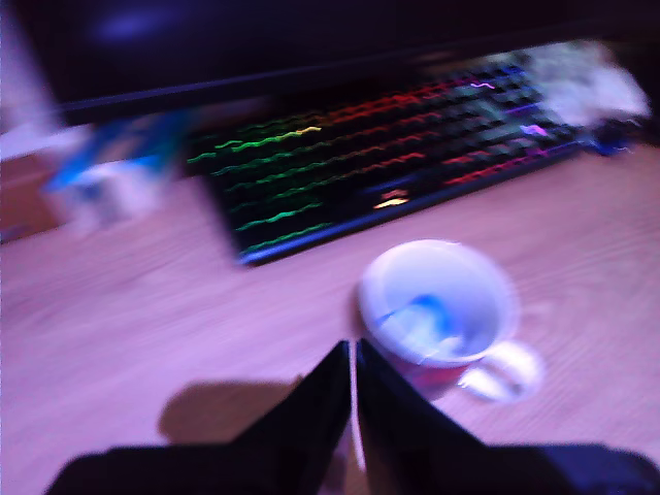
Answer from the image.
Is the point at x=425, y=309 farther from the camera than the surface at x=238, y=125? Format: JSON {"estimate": false}
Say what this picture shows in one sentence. A dark gripper is held over a wooden-looking desk near a mug and a lit-up keyboard.
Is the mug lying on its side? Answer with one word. No
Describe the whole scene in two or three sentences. A blurry view of a desk shows a white mug with something blue and white inside it, in front of a dark keyboard with multicolored backlighting. The lower edge of a dark screen is at the top, with a blurry blue and white item on the left and a pale crumpled-looking item at the upper right. Dark gripper fingers reach in from the bottom.
